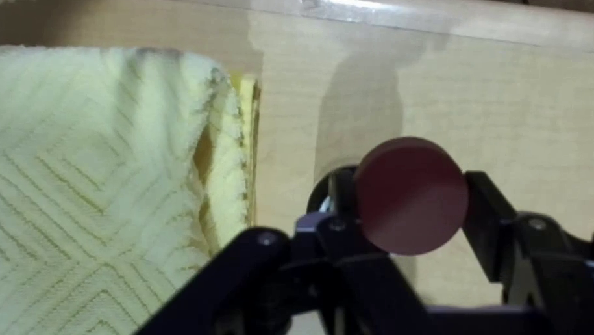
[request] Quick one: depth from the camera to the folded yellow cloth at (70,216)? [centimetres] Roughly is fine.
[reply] It's about 24 centimetres away.
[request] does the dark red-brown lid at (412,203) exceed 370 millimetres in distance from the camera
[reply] No
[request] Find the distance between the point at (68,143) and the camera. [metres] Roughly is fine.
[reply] 0.23 metres from the camera.
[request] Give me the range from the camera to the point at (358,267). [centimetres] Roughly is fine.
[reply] Somewhere near 10 centimetres.
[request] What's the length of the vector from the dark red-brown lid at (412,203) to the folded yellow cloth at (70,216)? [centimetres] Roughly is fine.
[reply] approx 17 centimetres
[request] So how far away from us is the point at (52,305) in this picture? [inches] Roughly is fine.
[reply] Approximately 10 inches.
